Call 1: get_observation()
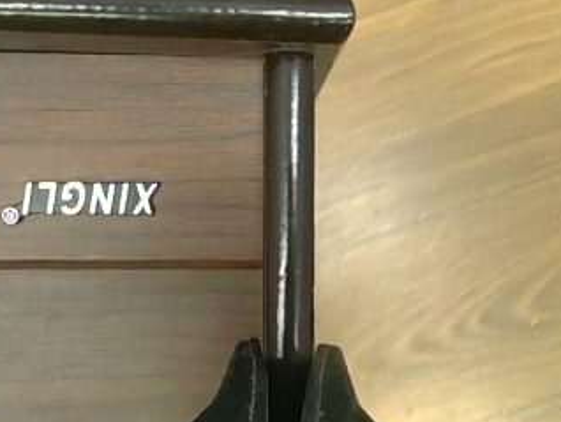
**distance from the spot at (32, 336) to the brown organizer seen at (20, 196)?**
The distance separating the spot at (32, 336) and the brown organizer seen at (20, 196) is roughly 5.4 cm.

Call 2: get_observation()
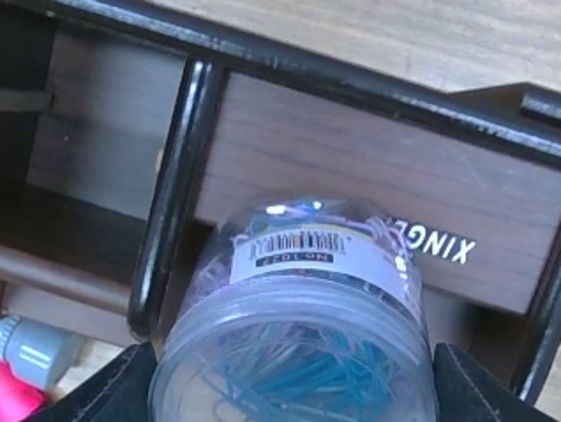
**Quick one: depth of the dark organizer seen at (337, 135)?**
The camera is separated from the dark organizer seen at (337, 135) by 17.6 cm.

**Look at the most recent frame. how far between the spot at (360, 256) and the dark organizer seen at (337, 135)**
The segment joining the spot at (360, 256) and the dark organizer seen at (337, 135) has a length of 4.0 cm.

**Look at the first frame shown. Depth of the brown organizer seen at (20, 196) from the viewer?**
The brown organizer seen at (20, 196) appears at a camera distance of 13.4 cm.

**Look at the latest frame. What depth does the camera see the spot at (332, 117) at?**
The depth of the spot at (332, 117) is 17.6 cm.

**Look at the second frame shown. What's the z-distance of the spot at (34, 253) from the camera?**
The z-distance from the camera to the spot at (34, 253) is 19.2 cm.

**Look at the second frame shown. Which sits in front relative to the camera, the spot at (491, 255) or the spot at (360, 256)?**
Comparing the spot at (491, 255) with the spot at (360, 256), the nearer to the camera is the spot at (360, 256).

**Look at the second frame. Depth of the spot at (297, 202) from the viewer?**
The distance between the lens and the spot at (297, 202) is 17.1 cm.

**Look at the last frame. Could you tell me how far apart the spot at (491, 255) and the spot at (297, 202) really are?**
The straight-line distance between the spot at (491, 255) and the spot at (297, 202) is 5.3 cm.

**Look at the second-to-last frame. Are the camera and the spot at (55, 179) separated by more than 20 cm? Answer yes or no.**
No

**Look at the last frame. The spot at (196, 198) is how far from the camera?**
The range from the camera to the spot at (196, 198) is 18.1 cm.

